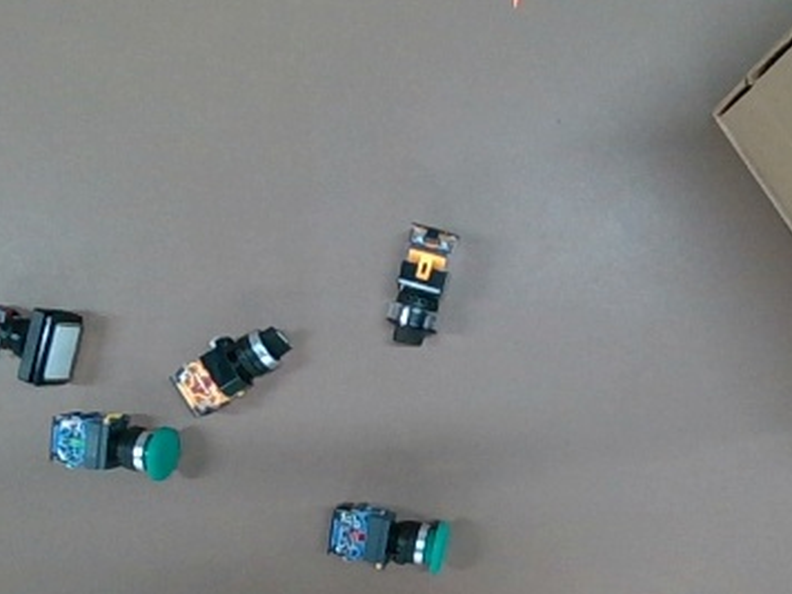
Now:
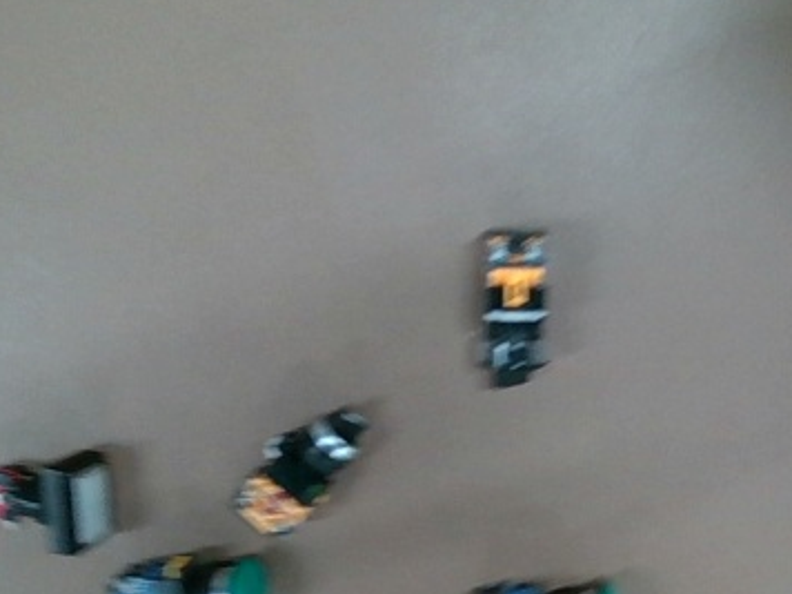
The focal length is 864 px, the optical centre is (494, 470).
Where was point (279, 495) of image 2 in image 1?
[208, 379]
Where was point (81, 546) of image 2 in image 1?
[44, 381]
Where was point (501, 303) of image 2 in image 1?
[412, 275]
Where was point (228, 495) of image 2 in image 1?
[169, 372]
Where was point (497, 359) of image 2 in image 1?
[400, 319]
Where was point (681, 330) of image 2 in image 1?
[543, 338]
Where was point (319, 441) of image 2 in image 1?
[251, 347]
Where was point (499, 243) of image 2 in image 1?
[420, 232]
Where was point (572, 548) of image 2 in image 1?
[424, 488]
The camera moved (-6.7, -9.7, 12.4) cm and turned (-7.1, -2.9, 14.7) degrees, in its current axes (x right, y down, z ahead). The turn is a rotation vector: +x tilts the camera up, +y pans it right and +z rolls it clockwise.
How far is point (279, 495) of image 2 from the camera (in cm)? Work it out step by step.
Same point in image 1: (208, 379)
Lens distortion: small
Corrected for the turn = (208, 379) rotated by (7.1, 2.9, -14.7) degrees = (224, 343)
Disparity in y = 343 - 495 = -152 px
Pixels from centre = 343 - 470 = -127 px
Depth = (focal length × move down - pixels from centre × move ahead) / disparity = (864 × (-9.7) - (-127) × 12.4) / (-152) = (-8380.8 - (-1574.8)) / (-152) = -6806 / (-152) = 44.8 cm
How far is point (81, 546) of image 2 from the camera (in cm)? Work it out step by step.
Same point in image 1: (44, 381)
Lens distortion: small
Corrected for the turn = (44, 381) rotated by (7.1, 2.9, -14.7) degrees = (72, 387)
Disparity in y = 387 - 546 = -159 px
Pixels from centre = 387 - 470 = -83 px
Depth = (focal length × move down - pixels from centre × move ahead) / disparity = (864 × (-9.7) - (-83) × 12.4) / (-159) = (-8380.8 - (-1029.2)) / (-159) = -7351.6 / (-159) = 46.2 cm
